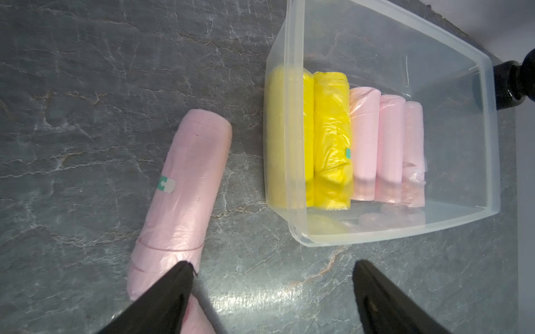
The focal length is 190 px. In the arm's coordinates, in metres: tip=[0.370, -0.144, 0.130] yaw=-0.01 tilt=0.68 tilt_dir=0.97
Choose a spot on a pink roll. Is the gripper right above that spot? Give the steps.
Pink roll: at (170, 241)
Spot straight below the gripper: (225, 223)
Offset right in the image ≈ -0.049 m
Offset up in the image ≈ 0.002 m
Image right, in the arm's axes = (cos(yaw), sin(yaw)) = (cos(-0.01), sin(-0.01)) = (1.000, -0.010)
Image up, in the arm's axes = (-sin(yaw), cos(yaw)) = (0.010, 1.000)
Move = offset right · image right + offset up · image up = -0.049 · (1.000, -0.010) + 0.002 · (0.010, 1.000) = (-0.049, 0.002) m
Target = tip + move = (0.370, -0.144) + (-0.049, 0.002) = (0.321, -0.142) m
Length of the move = √((-0.049)² + 0.002²) = 0.049 m
Lined up (within 0.02 m)? 0.049 ≥ 0.02, so no
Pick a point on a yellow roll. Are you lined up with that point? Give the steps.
Yellow roll: at (333, 169)
Spot straight below the gripper: (225, 223)
Offset right in the image ≈ 0.099 m
Offset up in the image ≈ 0.053 m
Image right, in the arm's axes = (cos(yaw), sin(yaw)) = (cos(-0.01), sin(-0.01)) = (1.000, -0.010)
Image up, in the arm's axes = (-sin(yaw), cos(yaw)) = (0.010, 1.000)
Move = offset right · image right + offset up · image up = 0.099 · (1.000, -0.010) + 0.053 · (0.010, 1.000) = (0.100, 0.052) m
Target = tip + move = (0.370, -0.144) + (0.100, 0.052) = (0.470, -0.092) m
Length of the move = √(0.100² + 0.052²) = 0.113 m
Lined up (within 0.02 m)? 0.113 ≥ 0.02, so no
